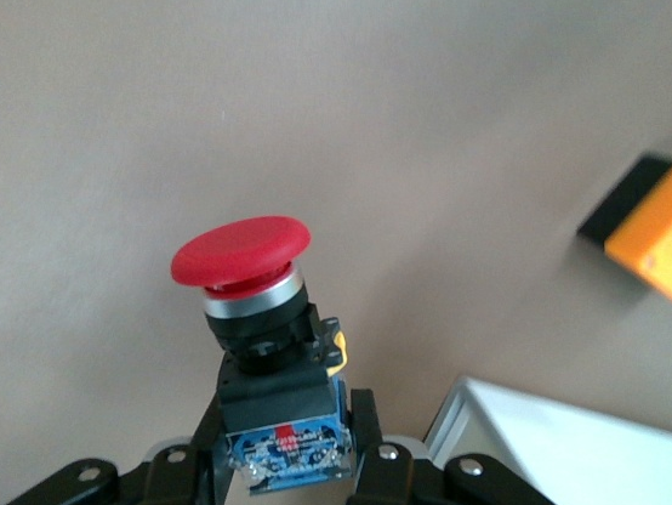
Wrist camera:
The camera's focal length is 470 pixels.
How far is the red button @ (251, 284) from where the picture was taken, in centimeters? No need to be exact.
13
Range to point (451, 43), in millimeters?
281
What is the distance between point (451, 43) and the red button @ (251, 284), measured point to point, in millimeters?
224
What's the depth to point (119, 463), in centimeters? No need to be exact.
37
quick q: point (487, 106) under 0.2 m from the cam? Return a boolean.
False
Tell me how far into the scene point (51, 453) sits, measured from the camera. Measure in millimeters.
356
